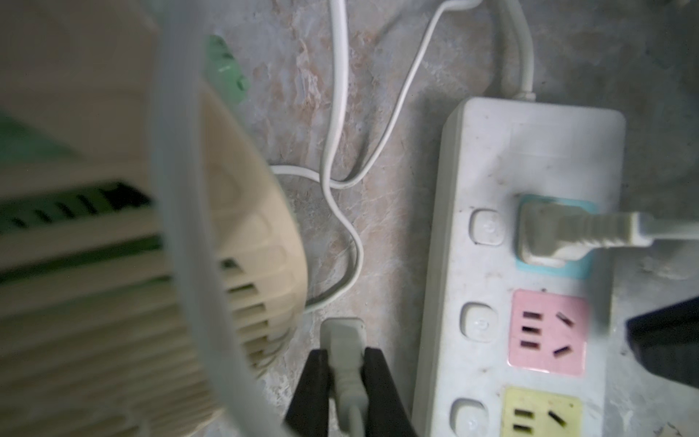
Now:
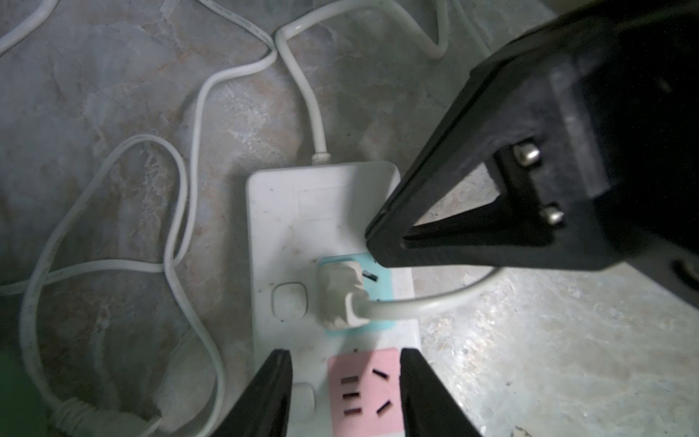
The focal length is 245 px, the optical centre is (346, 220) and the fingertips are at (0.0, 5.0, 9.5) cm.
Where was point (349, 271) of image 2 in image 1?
[570, 210]
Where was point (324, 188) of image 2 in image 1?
[541, 125]
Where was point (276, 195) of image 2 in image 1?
[490, 123]
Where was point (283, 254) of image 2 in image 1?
[488, 182]
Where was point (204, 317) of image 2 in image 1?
[371, 230]
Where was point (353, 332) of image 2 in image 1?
[545, 272]
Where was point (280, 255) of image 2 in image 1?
[485, 181]
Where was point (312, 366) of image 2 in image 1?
[498, 292]
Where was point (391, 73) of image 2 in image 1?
[608, 21]
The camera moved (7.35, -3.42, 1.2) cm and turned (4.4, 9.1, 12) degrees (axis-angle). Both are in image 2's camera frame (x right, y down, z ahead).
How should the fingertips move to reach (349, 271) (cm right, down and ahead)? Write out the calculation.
In image 1: (570, 210)
Lens distortion: small
With the camera's turn undone = (570, 210) rotated by (-4.4, -9.1, -12) degrees = (502, 192)
Disparity in x = 502 - 349 = 153 px
Pixels from centre = 502 - 346 = 156 px
Depth = (focal length * move right - pixels from centre * move ahead) / disparity = (245 * 7.35 - 156 * 1.2) / 153 = (1800.75 - 187.2) / 153 = 1613.55 / 153 = 10.5 cm
Right of the camera = (x - centre x) * depth / focal length = (349 - 346) * 10.5 / 245 = 0.1 cm
Down from the camera = (y - centre y) * depth / focal length = (271 - 220) * 10.5 / 245 = 2.2 cm
From the fingertips = (right, down, depth) - fingertips = (0.1, 2.2, 10.5) - (0.0, 5.0, 9.5) = (0.1, -2.8, 1.0) cm
Between the fingers? no
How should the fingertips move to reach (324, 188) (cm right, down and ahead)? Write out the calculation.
In image 1: (541, 125)
Lens distortion: small
With the camera's turn undone = (541, 125) rotated by (-4.4, -9.1, -12) degrees = (462, 124)
Disparity in x = 462 - 324 = 138 px
Pixels from centre = 462 - 346 = 116 px
Depth = (focal length * move right - pixels from centre * move ahead) / disparity = (245 * 7.35 - 116 * 1.2) / 138 = (1800.75 - 139.2) / 138 = 1661.55 / 138 = 12.0 cm
Right of the camera = (x - centre x) * depth / focal length = (324 - 346) * 12.0 / 245 = -1.1 cm
Down from the camera = (y - centre y) * depth / focal length = (188 - 220) * 12.0 / 245 = -1.6 cm
From the fingertips = (right, down, depth) - fingertips = (-1.1, -1.6, 12.0) - (0.0, 5.0, 9.5) = (-1.1, -6.6, 2.5) cm
Between the fingers? no
